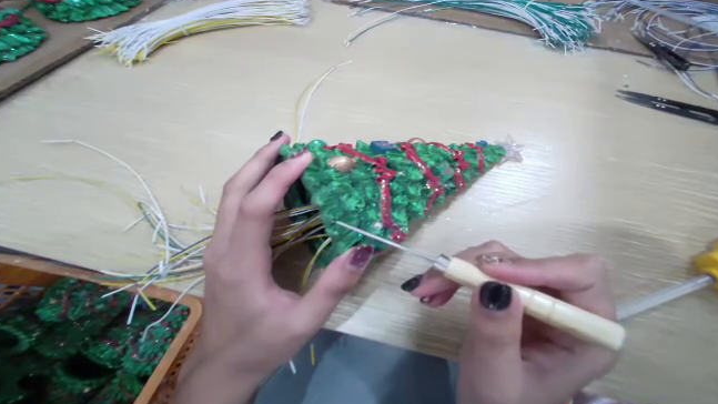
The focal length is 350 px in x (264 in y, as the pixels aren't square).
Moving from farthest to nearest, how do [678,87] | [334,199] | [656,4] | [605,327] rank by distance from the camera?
1. [656,4]
2. [678,87]
3. [334,199]
4. [605,327]

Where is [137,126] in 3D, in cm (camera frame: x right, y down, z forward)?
(-19.2, -9.1, 32.8)

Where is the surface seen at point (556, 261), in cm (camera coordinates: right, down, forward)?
(7.8, 3.1, 13.7)

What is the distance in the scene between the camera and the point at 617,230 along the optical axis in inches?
9.62

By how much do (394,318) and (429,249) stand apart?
5.7 centimetres

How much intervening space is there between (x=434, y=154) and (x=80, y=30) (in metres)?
0.444

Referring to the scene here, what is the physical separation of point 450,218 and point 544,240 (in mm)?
70

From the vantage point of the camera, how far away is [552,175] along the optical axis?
268 millimetres

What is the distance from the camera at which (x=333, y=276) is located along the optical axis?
18.3cm

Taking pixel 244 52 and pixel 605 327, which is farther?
pixel 244 52

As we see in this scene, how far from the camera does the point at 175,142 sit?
1.029ft

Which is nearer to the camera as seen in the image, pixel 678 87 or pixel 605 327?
pixel 605 327

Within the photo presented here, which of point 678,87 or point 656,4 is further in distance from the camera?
point 656,4

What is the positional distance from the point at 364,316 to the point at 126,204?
7.94 inches

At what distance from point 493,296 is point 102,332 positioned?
99.0cm

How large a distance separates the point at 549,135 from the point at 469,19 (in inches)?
9.18

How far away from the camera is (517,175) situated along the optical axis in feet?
0.892

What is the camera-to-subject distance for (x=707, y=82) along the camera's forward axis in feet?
0.962

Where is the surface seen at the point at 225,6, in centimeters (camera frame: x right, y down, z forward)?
(-15.6, -29.7, 37.2)

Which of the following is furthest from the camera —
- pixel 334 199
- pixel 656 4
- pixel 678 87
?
pixel 656 4

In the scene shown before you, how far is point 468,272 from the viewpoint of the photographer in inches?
5.77

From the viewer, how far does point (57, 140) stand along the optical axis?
12.94 inches

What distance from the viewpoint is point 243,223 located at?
17.6cm
